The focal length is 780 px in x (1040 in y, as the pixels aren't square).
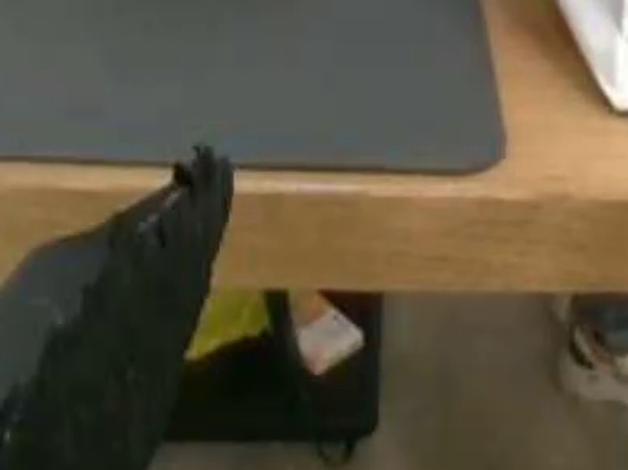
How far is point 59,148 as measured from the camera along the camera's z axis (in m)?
0.22

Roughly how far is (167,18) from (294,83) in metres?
0.07

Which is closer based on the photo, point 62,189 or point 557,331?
point 62,189

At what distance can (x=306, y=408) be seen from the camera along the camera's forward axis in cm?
121.1

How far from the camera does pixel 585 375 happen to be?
4.102 feet

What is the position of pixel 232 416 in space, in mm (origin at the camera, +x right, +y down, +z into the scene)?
(-115, 207, 1235)

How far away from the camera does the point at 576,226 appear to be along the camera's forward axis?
0.18 meters

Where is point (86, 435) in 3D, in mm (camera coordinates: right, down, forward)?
(-24, 17, 94)

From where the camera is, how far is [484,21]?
0.887ft

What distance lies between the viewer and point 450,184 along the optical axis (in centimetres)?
19.1

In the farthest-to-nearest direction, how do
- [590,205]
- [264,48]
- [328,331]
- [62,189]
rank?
[328,331] → [264,48] → [62,189] → [590,205]

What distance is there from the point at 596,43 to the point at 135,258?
153mm

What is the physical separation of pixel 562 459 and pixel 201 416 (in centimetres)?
55.7

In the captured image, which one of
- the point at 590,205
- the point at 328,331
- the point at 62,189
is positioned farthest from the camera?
the point at 328,331

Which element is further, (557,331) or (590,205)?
(557,331)

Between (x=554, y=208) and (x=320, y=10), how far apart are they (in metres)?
0.13

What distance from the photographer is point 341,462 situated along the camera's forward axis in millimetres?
1195

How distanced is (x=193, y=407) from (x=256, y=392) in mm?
95

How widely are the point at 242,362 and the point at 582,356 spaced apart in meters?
0.57

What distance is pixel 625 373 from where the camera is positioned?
4.049ft

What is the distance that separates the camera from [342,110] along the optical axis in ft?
0.73

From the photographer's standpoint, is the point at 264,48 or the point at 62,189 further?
the point at 264,48

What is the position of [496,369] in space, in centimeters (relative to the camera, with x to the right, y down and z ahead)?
(31.7, 17.7, 131.3)
